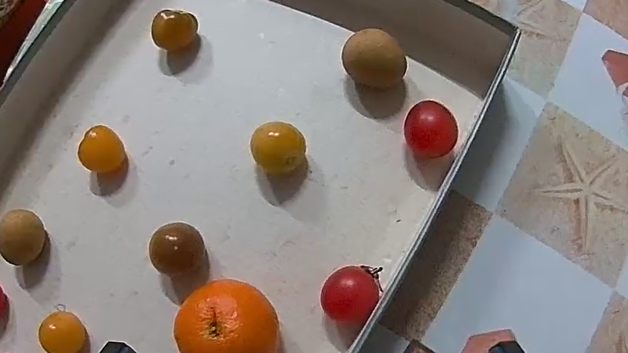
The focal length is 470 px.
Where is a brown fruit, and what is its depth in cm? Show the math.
Pixel: (373, 58)
Opposite edges: (356, 31), (390, 87)
Apparent size = √((390 - 356)² + (87 - 31)²) = 66 px
Real size ≈ 2.8 cm
Distance = focal length · real size / apparent size = 470 · 2.8 / 66 = 19.9 cm
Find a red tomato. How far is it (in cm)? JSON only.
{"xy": [432, 129], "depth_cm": 17.6}
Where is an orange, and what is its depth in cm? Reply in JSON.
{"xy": [226, 328], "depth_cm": 15.5}
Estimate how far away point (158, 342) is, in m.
0.188
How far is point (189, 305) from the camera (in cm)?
16.1
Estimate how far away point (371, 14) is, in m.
0.208
